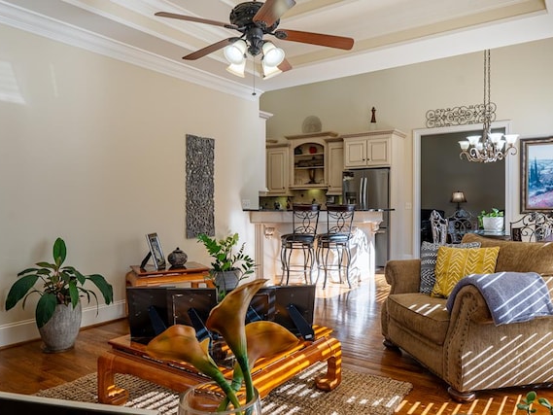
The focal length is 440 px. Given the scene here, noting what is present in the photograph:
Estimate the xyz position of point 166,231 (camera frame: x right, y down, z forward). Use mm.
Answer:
(-1204, 266, 4817)

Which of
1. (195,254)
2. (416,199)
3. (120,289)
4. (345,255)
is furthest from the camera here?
(416,199)

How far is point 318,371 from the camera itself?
288 centimetres

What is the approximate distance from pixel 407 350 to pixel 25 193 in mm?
3191

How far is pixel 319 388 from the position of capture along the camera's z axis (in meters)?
2.59

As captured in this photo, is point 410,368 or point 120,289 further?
point 120,289

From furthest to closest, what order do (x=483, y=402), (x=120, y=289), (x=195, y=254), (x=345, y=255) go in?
(x=345, y=255) → (x=195, y=254) → (x=120, y=289) → (x=483, y=402)

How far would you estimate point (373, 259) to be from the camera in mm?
6451

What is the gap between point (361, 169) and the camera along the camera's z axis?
7.95 meters

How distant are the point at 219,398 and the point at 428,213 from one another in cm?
893

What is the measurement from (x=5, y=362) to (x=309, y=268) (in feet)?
12.7

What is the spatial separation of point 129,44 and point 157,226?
1.85 meters

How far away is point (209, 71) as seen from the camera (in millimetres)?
5102

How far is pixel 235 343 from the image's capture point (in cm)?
70

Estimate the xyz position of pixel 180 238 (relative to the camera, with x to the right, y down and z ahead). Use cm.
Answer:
(-109, 35, 499)

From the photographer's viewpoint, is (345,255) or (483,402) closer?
(483,402)

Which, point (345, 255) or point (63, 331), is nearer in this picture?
point (63, 331)

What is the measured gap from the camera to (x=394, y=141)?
7.62 metres

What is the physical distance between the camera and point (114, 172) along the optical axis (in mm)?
4266

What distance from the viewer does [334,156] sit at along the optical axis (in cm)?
846

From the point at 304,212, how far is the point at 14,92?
346 cm

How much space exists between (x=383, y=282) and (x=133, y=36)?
4362 millimetres

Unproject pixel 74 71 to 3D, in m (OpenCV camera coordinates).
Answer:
(-1.81, -1.22, 3.94)
